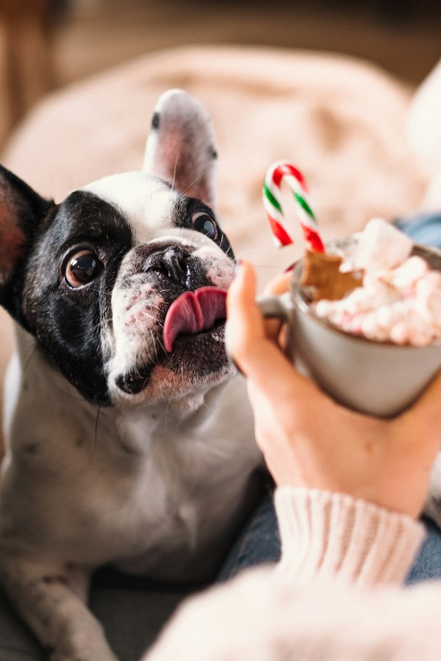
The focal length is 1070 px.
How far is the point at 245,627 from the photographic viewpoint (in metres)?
0.50

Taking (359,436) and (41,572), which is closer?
(359,436)

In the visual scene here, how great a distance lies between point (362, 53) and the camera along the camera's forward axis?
12.0 feet

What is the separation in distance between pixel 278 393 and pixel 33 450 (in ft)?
1.19

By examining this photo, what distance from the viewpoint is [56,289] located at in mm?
928

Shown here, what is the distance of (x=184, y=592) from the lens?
39.6 inches

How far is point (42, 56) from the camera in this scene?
9.99ft

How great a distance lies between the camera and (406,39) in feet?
12.5

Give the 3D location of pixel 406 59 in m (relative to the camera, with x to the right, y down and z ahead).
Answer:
(0.62, -0.91, 3.60)

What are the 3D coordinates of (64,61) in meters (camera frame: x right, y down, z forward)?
(-0.51, -0.88, 3.48)

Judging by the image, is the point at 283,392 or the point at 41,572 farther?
the point at 41,572

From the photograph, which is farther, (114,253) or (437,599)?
(114,253)

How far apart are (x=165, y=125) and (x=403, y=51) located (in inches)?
113

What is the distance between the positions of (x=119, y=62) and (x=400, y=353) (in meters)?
3.03

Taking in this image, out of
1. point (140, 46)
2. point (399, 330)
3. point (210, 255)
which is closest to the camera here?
point (399, 330)

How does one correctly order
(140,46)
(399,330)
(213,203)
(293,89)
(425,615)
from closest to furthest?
(425,615)
(399,330)
(213,203)
(293,89)
(140,46)

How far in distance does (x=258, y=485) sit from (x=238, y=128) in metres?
0.78

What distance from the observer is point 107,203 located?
938 millimetres

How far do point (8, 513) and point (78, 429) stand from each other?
12 cm

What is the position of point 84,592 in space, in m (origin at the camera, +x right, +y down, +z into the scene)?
(-0.13, 0.24, 0.99)

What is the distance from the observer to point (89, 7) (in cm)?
404

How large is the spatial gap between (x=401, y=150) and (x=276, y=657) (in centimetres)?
136

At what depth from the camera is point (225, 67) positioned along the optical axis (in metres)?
1.90
